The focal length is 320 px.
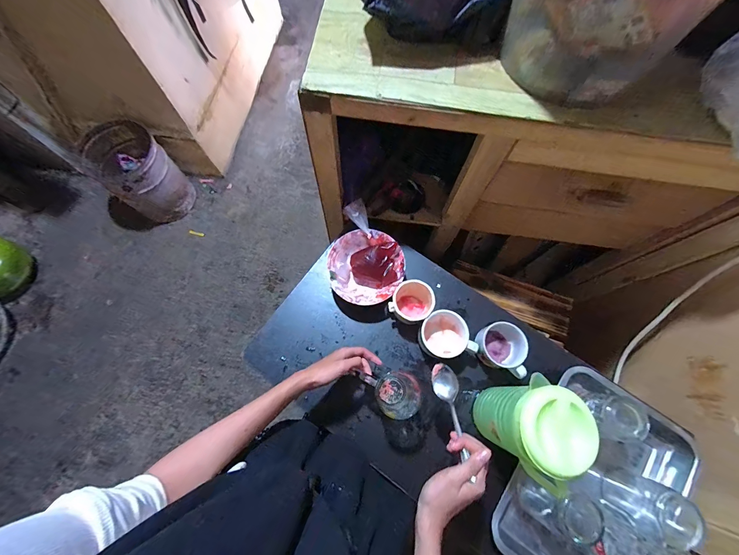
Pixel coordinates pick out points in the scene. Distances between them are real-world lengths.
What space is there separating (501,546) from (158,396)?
1287 mm

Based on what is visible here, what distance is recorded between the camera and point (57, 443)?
1169 mm

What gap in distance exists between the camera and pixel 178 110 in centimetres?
128.9

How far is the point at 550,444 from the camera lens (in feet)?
1.336

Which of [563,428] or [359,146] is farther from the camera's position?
[359,146]

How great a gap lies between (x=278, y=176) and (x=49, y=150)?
1.125 m

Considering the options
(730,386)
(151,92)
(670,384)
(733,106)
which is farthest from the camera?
(151,92)

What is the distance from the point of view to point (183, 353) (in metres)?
1.311

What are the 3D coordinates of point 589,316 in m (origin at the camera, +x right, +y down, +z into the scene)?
(0.607, 0.109, 0.880)

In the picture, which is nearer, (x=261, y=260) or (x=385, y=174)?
(x=385, y=174)

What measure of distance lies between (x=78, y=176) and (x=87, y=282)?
49.7 centimetres

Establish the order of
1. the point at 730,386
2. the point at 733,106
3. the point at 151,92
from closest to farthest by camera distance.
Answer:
the point at 733,106, the point at 730,386, the point at 151,92

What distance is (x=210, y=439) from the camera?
39.8cm

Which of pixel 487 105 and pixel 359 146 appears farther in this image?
pixel 359 146

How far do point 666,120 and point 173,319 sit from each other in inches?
62.53

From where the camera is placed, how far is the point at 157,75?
1.176 m

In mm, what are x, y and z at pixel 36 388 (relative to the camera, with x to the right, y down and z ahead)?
(-1304, 435, 1246)

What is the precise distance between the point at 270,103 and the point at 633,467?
1.845m

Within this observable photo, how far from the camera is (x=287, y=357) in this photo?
62.7cm

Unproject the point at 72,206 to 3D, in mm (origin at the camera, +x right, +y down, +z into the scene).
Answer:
(-1355, -325, 1454)

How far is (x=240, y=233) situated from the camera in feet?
4.849

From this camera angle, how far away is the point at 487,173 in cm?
58.3

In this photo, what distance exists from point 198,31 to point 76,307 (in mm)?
1221
